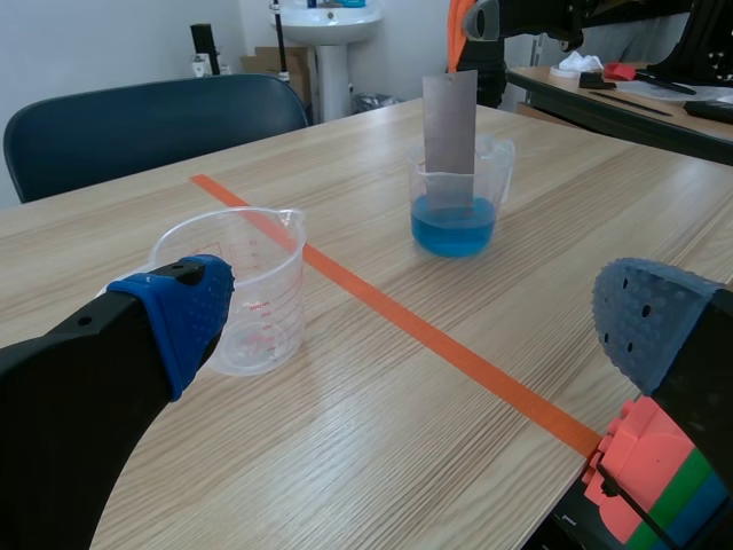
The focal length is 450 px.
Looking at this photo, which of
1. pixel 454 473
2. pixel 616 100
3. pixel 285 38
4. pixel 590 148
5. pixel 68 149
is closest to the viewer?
pixel 454 473

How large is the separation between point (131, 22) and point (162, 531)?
83.01 inches

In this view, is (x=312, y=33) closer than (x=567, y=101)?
No

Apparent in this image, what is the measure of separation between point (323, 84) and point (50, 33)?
1.23 m

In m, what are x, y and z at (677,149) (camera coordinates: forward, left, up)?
(0.684, -0.471, 0.205)

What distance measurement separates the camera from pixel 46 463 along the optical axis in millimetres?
61

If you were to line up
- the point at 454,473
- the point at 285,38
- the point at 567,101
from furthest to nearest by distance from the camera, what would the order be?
the point at 285,38 → the point at 567,101 → the point at 454,473

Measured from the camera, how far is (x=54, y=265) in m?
0.41

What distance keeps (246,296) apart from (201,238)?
84 millimetres

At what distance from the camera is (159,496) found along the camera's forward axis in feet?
0.76

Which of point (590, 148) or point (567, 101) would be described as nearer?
point (590, 148)

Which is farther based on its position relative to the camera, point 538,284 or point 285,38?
point 285,38

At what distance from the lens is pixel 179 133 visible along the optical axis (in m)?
0.67

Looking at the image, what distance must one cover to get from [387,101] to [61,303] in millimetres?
2347

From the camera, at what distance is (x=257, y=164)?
607 mm

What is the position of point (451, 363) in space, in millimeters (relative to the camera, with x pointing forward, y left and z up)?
(307, -55, -55)

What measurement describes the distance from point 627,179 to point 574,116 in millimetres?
374

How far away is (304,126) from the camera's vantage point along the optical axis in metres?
0.75

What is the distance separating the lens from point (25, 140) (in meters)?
0.57

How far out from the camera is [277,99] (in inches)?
28.84

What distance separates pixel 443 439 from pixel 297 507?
0.09 m

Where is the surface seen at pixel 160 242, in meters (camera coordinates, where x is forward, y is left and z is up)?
(0.275, 0.129, 0.025)

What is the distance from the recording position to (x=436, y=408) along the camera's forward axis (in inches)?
10.89
